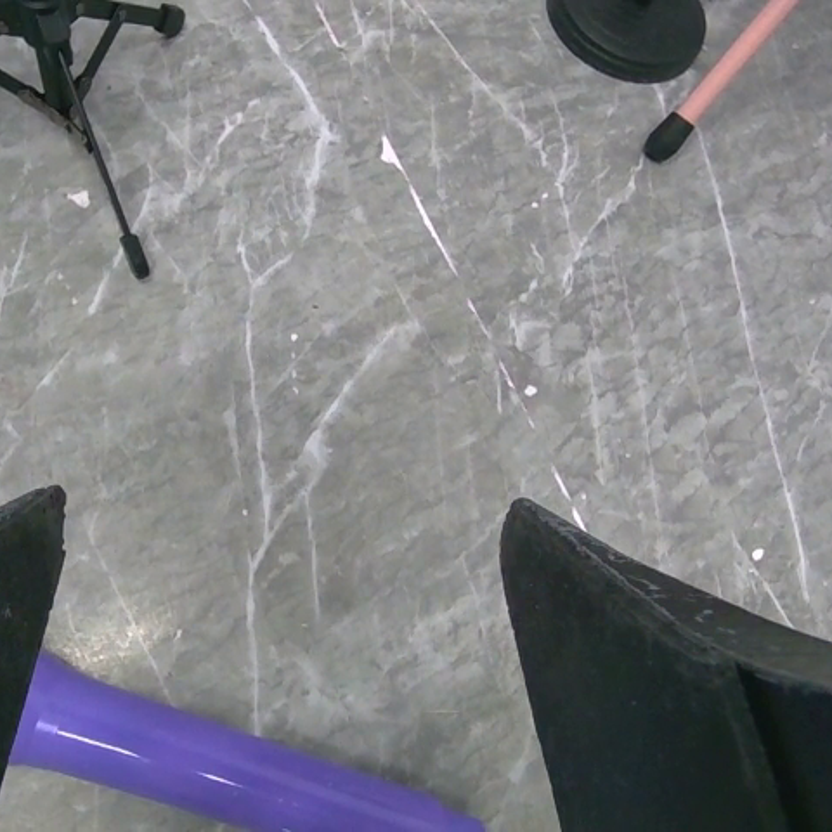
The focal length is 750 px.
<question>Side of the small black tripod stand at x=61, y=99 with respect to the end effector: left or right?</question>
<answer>Left</answer>
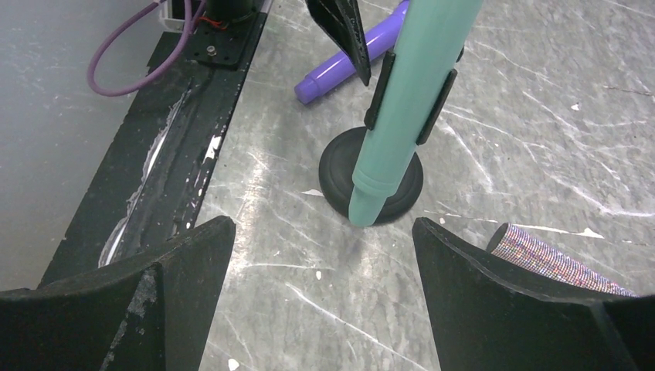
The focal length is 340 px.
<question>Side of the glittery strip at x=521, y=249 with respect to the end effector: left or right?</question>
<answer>Right</answer>
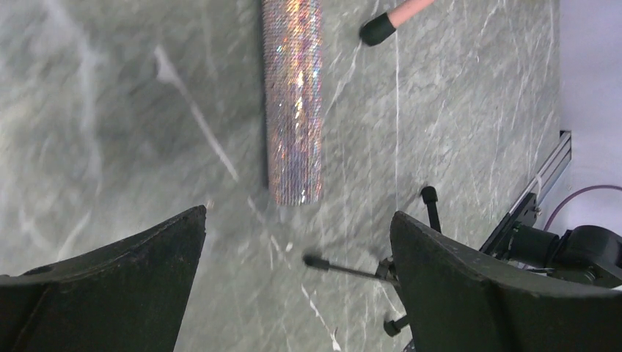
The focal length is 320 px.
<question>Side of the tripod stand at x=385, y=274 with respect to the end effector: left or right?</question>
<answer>Right</answer>
